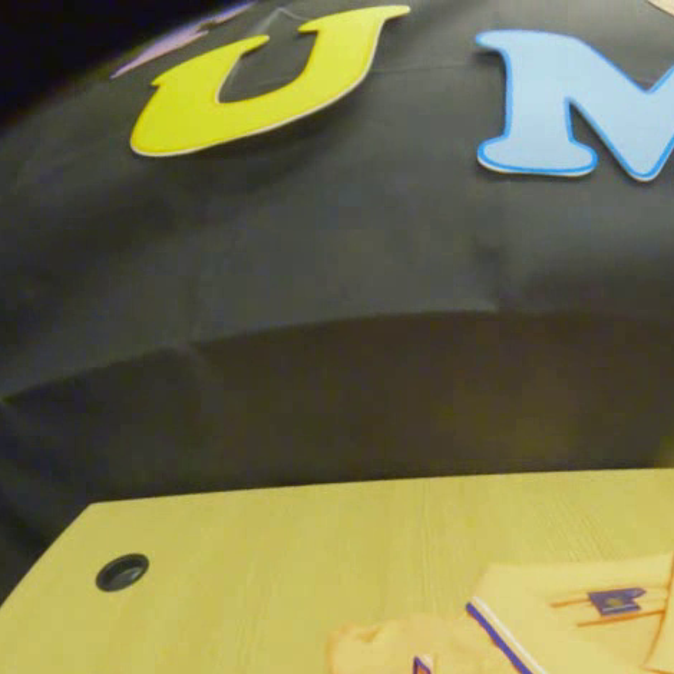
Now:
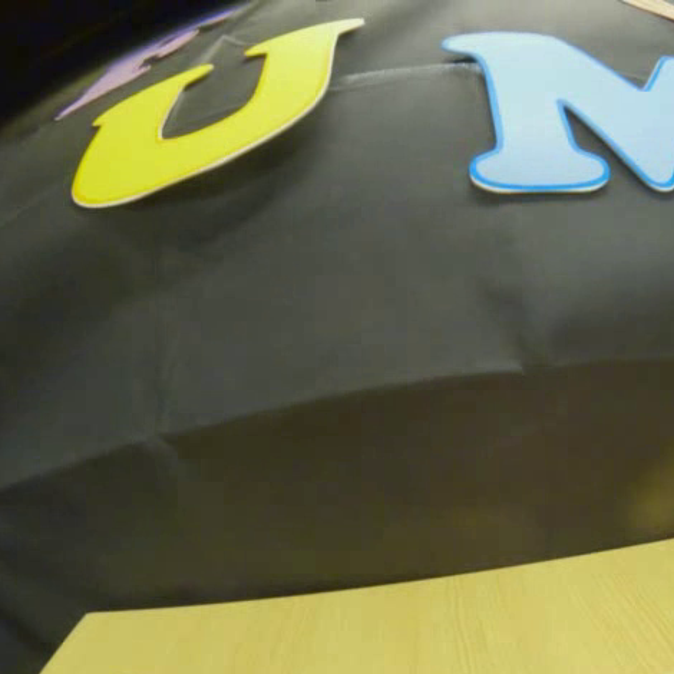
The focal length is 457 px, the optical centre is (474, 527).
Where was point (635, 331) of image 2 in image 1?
[598, 291]
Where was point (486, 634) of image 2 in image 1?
[443, 523]
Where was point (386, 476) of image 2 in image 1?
[376, 390]
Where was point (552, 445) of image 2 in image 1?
[517, 376]
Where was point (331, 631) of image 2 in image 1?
[314, 514]
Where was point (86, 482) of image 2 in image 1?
[114, 385]
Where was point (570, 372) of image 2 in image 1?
[538, 318]
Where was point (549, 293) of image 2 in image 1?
[529, 254]
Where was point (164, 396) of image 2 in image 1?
[197, 313]
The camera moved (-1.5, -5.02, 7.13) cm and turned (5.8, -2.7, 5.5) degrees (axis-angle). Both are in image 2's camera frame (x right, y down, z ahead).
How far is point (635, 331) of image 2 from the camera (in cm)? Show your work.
Match in image 1: (598, 291)
Lens distortion: too large to triangulate
Depth by eye ≈ 31.6 cm
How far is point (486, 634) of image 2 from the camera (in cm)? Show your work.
Match in image 1: (443, 523)
Lens distortion: too large to triangulate
Depth by eye ≈ 32.0 cm
